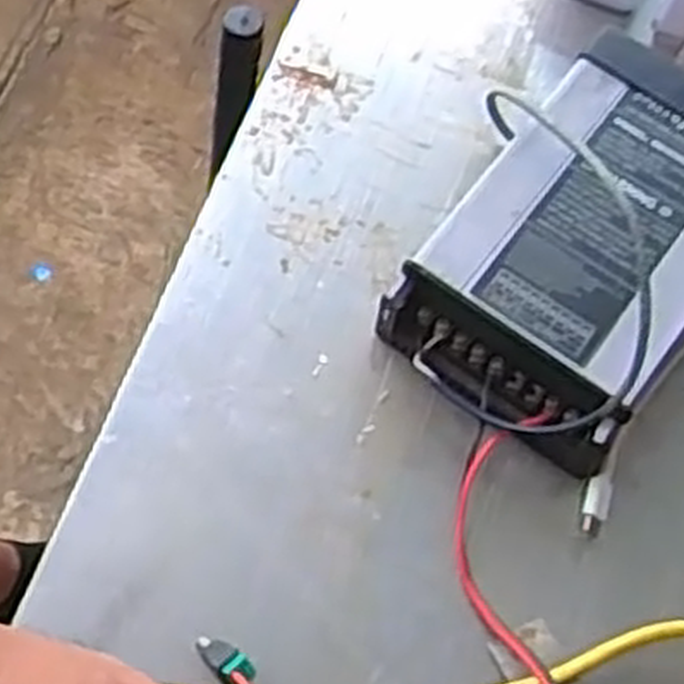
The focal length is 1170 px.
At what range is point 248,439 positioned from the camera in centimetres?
51.2

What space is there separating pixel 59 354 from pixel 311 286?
0.867 m

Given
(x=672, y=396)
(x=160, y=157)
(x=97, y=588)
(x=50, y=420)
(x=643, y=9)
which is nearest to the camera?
(x=97, y=588)

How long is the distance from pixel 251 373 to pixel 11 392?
0.896 meters

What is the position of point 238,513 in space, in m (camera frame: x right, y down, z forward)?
(-0.045, 0.073, 0.499)

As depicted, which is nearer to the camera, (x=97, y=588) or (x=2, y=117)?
(x=97, y=588)

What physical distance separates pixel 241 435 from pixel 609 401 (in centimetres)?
15.6

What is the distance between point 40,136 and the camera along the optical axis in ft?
4.959

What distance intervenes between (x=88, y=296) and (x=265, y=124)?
84.9 centimetres

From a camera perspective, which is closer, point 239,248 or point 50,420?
point 239,248

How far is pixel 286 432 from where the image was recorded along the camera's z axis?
515mm

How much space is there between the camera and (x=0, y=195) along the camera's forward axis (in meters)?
1.460

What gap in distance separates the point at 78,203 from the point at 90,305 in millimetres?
156

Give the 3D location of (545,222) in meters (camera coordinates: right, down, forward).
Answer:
(0.088, -0.052, 0.512)

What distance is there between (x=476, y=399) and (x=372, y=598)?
3.83 inches

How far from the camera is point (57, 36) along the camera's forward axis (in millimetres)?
1583

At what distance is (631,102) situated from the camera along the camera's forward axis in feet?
1.778

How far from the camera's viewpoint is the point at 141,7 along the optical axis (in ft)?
5.323

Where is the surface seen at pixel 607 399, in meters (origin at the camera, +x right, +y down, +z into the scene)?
(0.107, 0.023, 0.477)

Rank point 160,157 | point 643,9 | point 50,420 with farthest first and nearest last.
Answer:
point 160,157
point 50,420
point 643,9

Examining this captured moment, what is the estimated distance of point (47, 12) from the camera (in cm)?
160.1

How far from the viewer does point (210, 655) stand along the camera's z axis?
45.8 cm

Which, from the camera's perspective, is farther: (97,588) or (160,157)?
(160,157)
